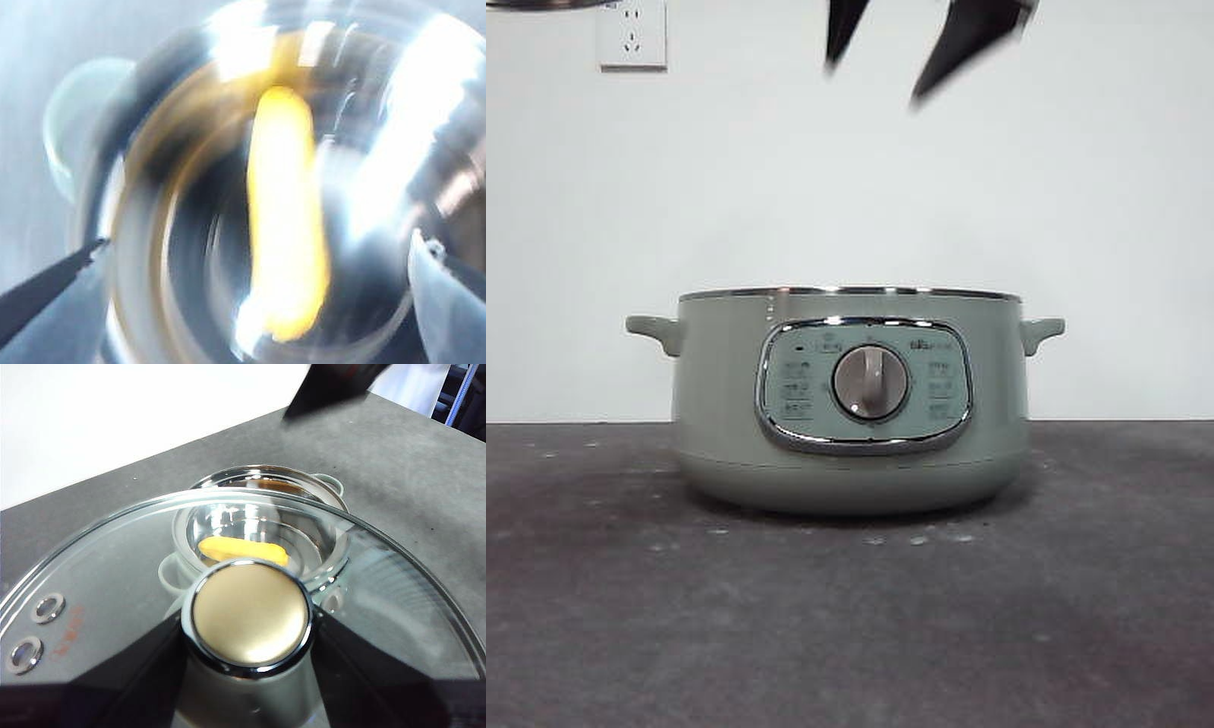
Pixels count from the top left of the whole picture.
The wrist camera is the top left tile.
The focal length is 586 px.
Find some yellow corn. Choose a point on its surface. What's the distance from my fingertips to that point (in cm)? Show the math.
Where the fingertips would meet: pixel (271, 252), depth ≈ 13.4 cm
Yellow corn: pixel (285, 214), depth ≈ 32.7 cm
Forward = object depth - fingertip depth = 32.7 - 13.4 = 19.3 cm
Right of the fingertips ≈ 0.8 cm
Down from the fingertips ≈ 1.6 cm
Total distance = √(forward² + right² + down²) = √(19.3² + 0.8² + 1.6²) = 19.4 cm
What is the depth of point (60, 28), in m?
0.48
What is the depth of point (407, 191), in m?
0.37
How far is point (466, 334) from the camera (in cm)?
10.3
